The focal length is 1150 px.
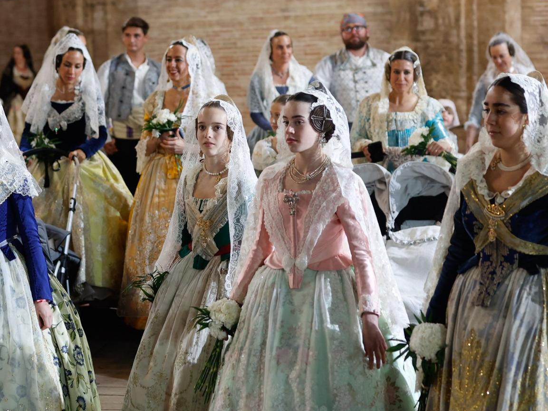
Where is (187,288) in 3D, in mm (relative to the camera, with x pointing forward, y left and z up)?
(4832, 367, -351)

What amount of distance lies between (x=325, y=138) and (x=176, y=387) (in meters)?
1.17

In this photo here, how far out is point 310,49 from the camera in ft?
48.3

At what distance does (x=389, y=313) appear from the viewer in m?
4.40

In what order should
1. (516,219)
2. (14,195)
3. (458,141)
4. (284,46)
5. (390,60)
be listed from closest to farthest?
(516,219)
(14,195)
(390,60)
(284,46)
(458,141)

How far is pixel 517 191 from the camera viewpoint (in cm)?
399

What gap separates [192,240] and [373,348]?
123cm

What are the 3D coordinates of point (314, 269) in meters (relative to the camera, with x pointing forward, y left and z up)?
(4.23, -0.15, -0.23)

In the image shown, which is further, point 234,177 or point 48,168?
point 48,168

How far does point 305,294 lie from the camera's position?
4.19m

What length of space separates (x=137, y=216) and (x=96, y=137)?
66 centimetres

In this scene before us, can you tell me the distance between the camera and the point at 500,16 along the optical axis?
13.3 meters

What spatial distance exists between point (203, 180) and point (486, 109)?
1.44m

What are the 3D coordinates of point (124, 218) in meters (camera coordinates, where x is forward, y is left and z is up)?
(7.90, 1.03, -0.09)

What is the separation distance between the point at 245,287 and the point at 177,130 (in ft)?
10.6

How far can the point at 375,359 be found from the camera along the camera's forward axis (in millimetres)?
4065

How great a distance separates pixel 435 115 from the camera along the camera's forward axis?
24.7 feet

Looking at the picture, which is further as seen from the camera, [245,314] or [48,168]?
[48,168]

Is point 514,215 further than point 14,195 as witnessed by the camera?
No

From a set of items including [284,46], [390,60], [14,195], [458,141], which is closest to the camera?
[14,195]

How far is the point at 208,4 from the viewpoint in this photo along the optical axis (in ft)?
50.7

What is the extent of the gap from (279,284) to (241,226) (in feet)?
1.99

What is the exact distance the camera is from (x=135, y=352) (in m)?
7.14
